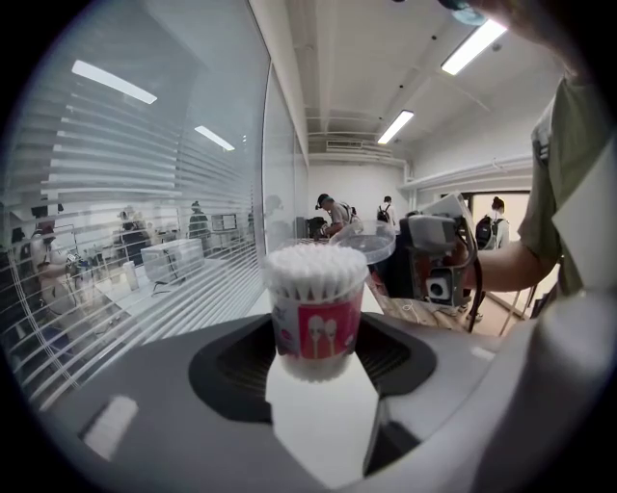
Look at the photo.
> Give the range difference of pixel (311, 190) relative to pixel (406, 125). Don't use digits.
one hundred seventy-seven centimetres
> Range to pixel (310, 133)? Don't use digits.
three hundred fourteen centimetres
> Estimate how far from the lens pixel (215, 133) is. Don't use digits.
thirty-eight centimetres
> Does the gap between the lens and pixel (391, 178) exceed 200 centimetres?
yes
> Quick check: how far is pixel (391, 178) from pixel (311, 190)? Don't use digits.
two hundred fifty-eight centimetres
